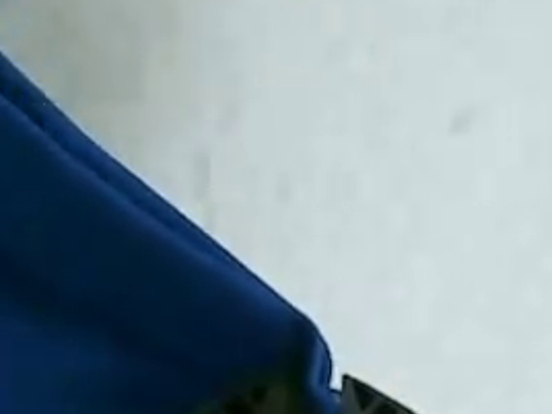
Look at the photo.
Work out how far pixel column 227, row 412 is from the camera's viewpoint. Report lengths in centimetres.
Around 12.3 centimetres.

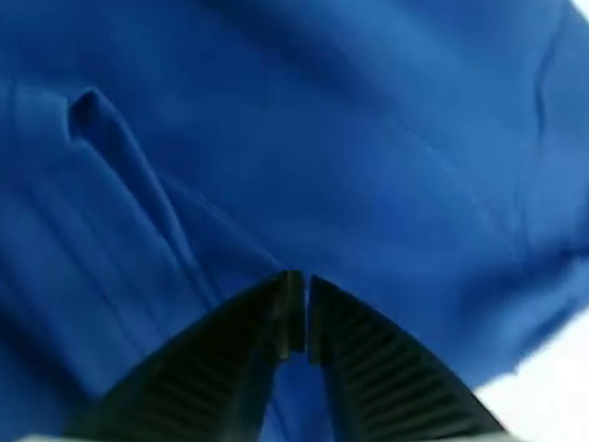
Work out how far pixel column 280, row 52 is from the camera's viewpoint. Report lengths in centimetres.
Around 13.6 centimetres.

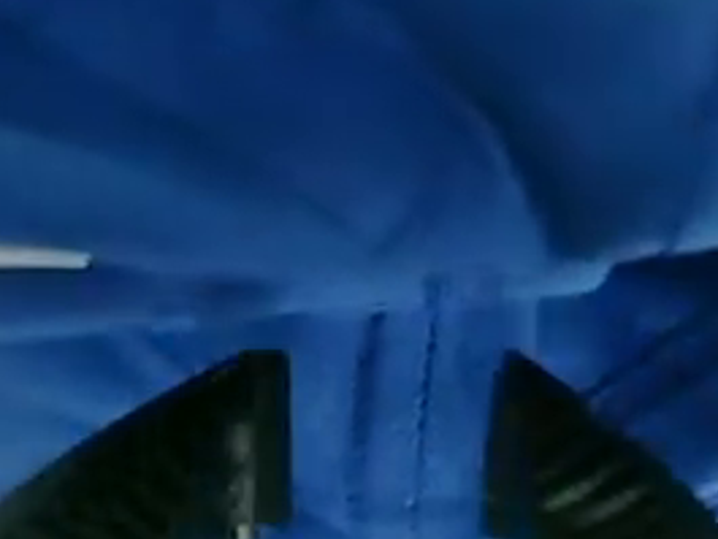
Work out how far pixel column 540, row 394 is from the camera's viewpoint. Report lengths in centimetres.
Around 12.6 centimetres.

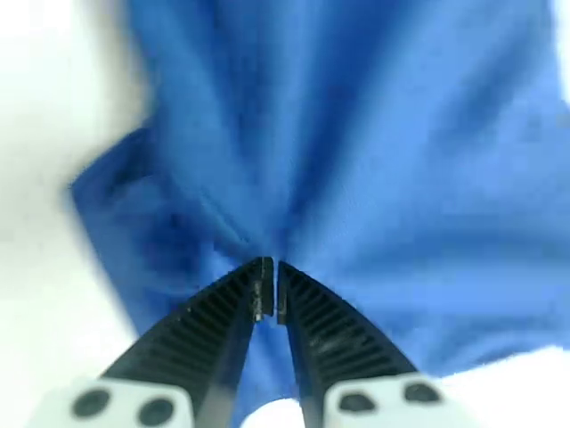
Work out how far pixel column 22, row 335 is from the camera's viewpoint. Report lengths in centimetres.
Around 15.9 centimetres.

